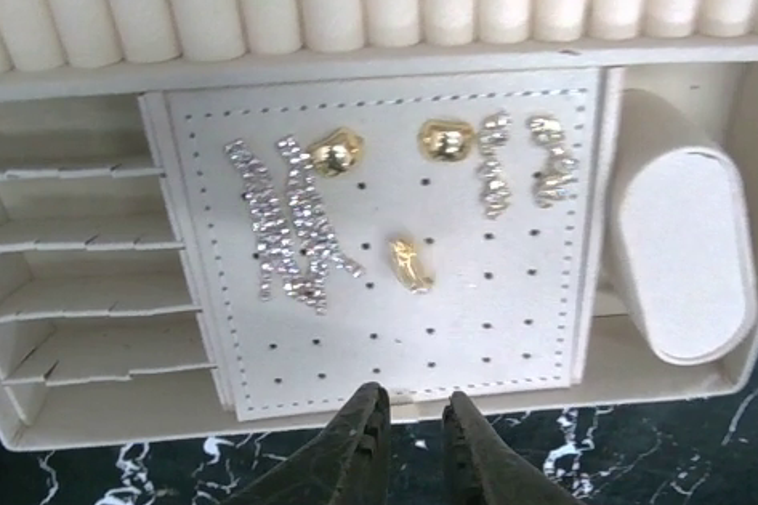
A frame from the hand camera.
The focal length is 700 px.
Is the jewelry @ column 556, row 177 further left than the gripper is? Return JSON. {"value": false}
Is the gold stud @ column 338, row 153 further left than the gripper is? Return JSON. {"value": true}
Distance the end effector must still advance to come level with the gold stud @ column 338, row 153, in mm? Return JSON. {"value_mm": 55}
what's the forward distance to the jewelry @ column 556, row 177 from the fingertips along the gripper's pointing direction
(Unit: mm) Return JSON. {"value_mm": 57}
